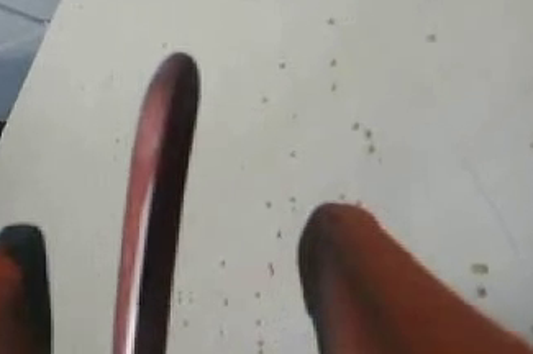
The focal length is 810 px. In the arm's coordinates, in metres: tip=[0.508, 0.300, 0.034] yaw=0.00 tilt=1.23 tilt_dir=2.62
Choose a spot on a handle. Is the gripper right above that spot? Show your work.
Handle: pixel (156, 195)
Going straight down, the gripper lands at: (480, 276)
Offset right in the picture ≈ 0.021 m, after correcting for the viewing angle (in raw pixels, the point is left of the landing spot)
Offset up in the picture ≈ 0.014 m
Picture right, in the arm's axes = (cos(yaw), sin(yaw)) = (cos(0.00), sin(0.00)) = (1.000, 0.000)
Picture up, in the arm's axes = (-sin(yaw), cos(yaw)) = (0.000, 1.000)
Move = offset right · picture right + offset up · picture up = 0.021 · (1.000, 0.000) + 0.014 · (0.000, 1.000) = (0.021, 0.014) m
Target = tip + move = (0.508, 0.300) + (0.021, 0.014) = (0.529, 0.314) m
Distance to move = √(0.021² + 0.014²) = 0.025 m
Lined up (within 0.02 m)? 0.025 ≥ 0.02, so no
